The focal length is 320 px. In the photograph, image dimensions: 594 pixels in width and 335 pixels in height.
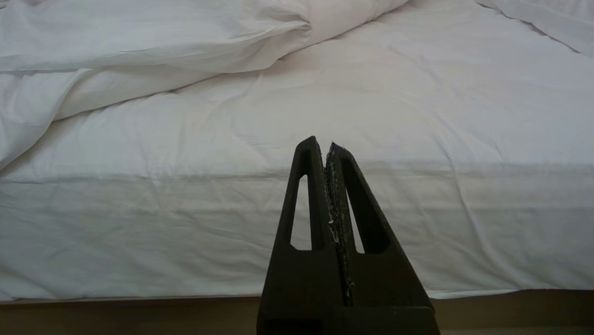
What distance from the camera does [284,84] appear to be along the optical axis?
1.672 ft

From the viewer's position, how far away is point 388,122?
41.2cm

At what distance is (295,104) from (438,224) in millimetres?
246

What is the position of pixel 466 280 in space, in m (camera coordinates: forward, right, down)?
(0.464, 0.247, 0.165)

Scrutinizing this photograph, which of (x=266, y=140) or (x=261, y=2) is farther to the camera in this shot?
(x=261, y=2)

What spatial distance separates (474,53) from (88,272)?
0.740m

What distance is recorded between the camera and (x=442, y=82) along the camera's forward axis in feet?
1.625

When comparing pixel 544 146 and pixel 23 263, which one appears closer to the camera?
pixel 544 146

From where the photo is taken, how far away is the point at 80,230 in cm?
42.4

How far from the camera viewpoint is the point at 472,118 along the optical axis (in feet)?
1.370

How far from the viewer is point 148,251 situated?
0.442 m

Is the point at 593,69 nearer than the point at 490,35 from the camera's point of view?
Yes

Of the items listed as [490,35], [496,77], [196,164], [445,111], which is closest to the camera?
[196,164]

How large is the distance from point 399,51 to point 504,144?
305mm

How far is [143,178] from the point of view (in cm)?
38.8

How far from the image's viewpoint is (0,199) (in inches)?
15.84

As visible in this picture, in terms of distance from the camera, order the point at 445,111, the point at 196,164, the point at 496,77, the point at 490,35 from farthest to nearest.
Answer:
the point at 490,35, the point at 496,77, the point at 445,111, the point at 196,164

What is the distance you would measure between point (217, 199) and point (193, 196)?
1.15 inches

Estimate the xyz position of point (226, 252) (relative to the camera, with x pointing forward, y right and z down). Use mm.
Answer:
(440, -97, 116)

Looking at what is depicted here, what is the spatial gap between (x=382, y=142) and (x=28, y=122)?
0.416 meters

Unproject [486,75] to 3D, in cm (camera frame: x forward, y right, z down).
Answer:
(51.8, 30.8, -15.0)

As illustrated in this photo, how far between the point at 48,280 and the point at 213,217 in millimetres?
278

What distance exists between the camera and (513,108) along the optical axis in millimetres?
438
